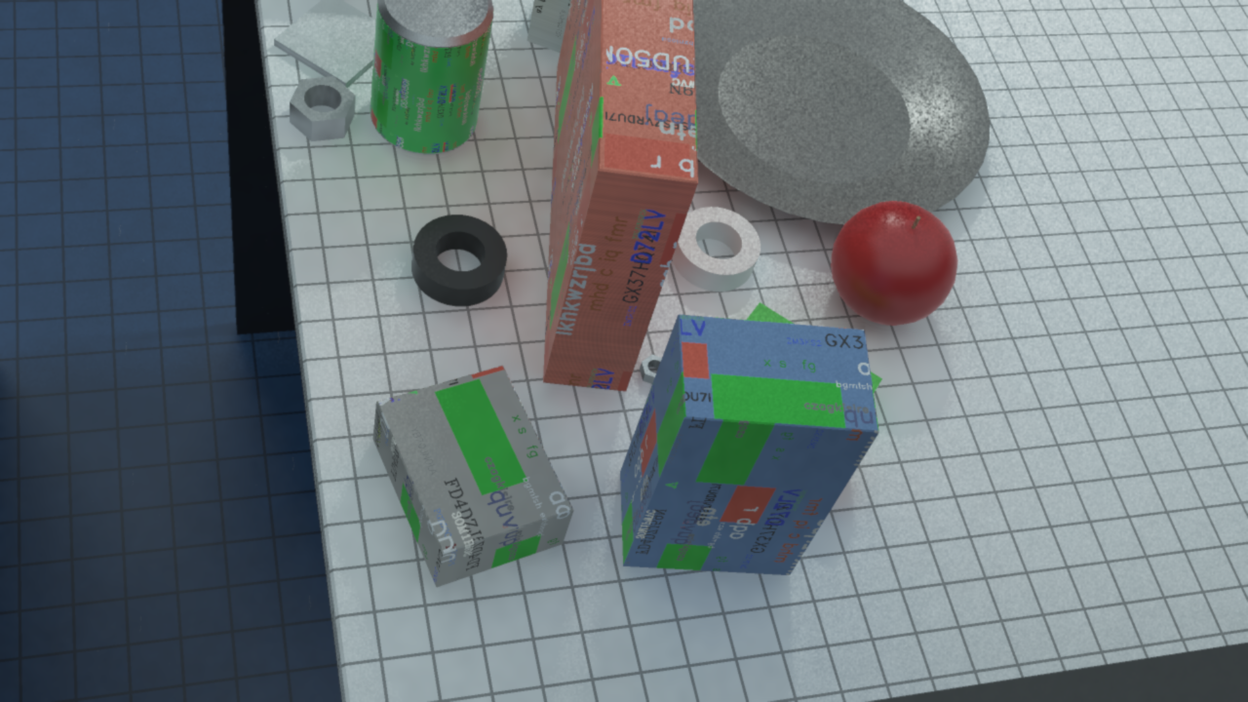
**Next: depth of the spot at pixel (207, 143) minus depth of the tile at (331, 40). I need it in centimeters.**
108 cm.

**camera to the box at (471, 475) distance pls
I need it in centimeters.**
85 cm.

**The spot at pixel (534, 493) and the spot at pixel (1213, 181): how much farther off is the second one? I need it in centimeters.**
31 cm.

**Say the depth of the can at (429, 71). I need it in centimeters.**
96 cm.

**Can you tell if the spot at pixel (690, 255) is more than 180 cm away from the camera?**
No.

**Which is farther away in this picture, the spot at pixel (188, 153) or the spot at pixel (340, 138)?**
The spot at pixel (188, 153).

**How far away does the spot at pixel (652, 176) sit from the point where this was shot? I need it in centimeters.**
79 cm.

